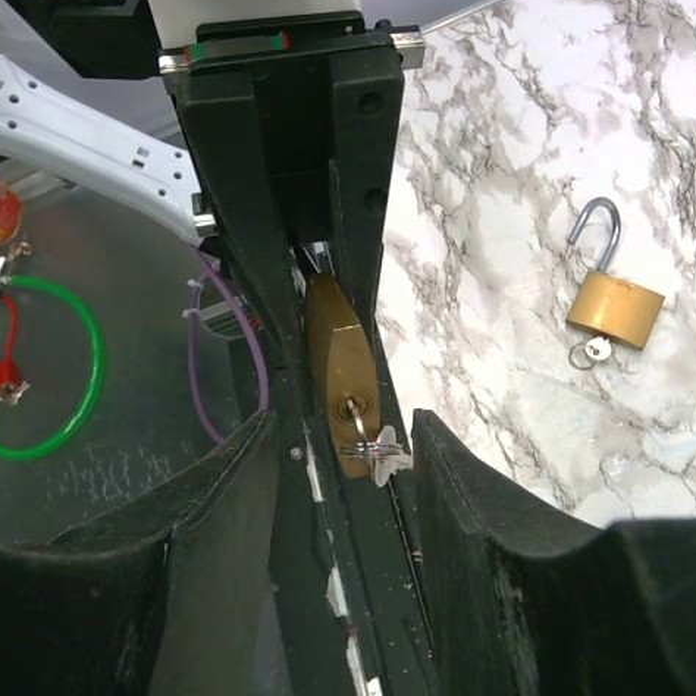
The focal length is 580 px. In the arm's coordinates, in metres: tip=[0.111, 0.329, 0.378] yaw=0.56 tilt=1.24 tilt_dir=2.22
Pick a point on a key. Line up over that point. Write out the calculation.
Key: pixel (375, 451)
Where the gripper would land: (375, 445)
Gap right in the image ≈ 0.000 m
Gap up in the image ≈ -0.002 m
Image right, in the arm's axes = (cos(yaw), sin(yaw)) = (cos(0.56), sin(0.56)) = (0.847, 0.531)
Image up, in the arm's axes = (-sin(yaw), cos(yaw)) = (-0.531, 0.847)
Move = gap right * image right + gap up * image up = 0.000 * (0.847, 0.531) + (-0.002) * (-0.531, 0.847) = (0.001, -0.002) m
Target = tip + move = (0.111, 0.329) + (0.001, -0.002) = (0.112, 0.327) m
Distance to move = sqrt(0.001^2 + (-0.002)^2) = 0.002 m
Already lined up (within 0.02 m)? 0.002 < 0.02, so yes
